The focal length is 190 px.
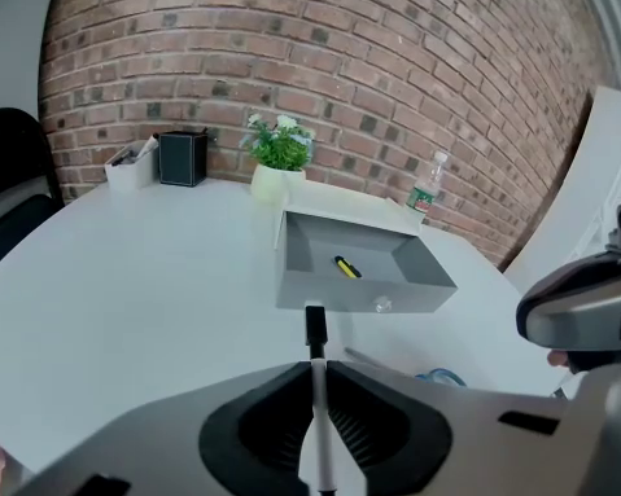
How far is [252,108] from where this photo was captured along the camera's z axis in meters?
0.42

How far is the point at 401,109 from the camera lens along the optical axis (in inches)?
17.78

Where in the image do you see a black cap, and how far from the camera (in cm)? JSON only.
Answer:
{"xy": [314, 323], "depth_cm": 12.8}

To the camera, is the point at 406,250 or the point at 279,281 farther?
the point at 406,250

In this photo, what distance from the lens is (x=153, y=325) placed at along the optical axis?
146mm

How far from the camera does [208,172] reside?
486 millimetres

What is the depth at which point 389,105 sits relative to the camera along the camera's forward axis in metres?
0.45

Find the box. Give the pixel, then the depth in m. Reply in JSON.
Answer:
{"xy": [363, 284], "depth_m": 0.192}

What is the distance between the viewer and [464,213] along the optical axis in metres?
0.67

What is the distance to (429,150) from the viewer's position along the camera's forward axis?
1.721 feet

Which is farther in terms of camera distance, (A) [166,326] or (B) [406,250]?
(B) [406,250]

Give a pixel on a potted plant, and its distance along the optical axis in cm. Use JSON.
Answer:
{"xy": [279, 159], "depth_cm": 39.8}

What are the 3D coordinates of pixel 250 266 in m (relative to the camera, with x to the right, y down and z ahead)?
(-0.079, 0.023, 0.251)

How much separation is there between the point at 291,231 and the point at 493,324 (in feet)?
1.37

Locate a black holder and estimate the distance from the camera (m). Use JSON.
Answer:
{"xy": [183, 159], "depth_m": 0.377}

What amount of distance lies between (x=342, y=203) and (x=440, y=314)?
0.24 m

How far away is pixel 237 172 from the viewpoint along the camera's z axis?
504 millimetres

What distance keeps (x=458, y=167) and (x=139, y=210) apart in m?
0.89

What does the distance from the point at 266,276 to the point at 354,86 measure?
505 mm

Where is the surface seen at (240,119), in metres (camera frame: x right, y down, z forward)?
(-0.173, -0.321, 0.430)

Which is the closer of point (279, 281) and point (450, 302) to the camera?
point (279, 281)

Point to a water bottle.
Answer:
(427, 188)
